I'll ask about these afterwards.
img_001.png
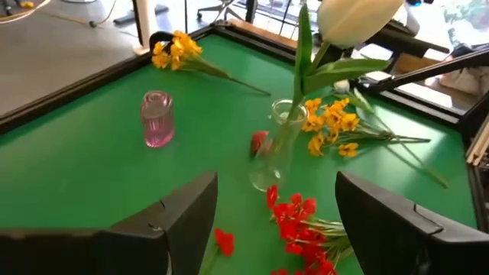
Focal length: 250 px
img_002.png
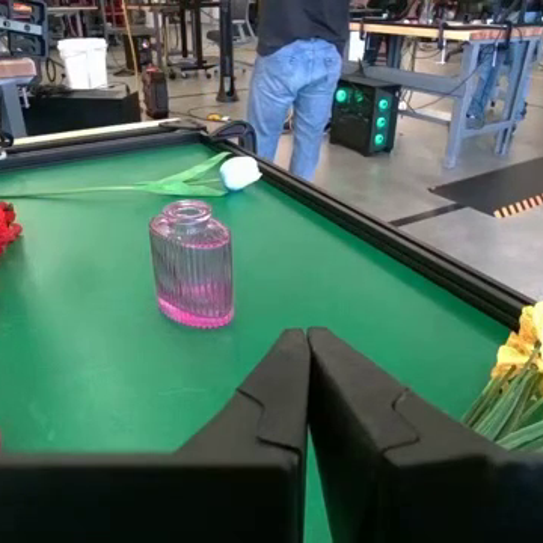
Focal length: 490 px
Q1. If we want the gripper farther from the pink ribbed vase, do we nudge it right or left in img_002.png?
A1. right

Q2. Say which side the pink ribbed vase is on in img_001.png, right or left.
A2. left

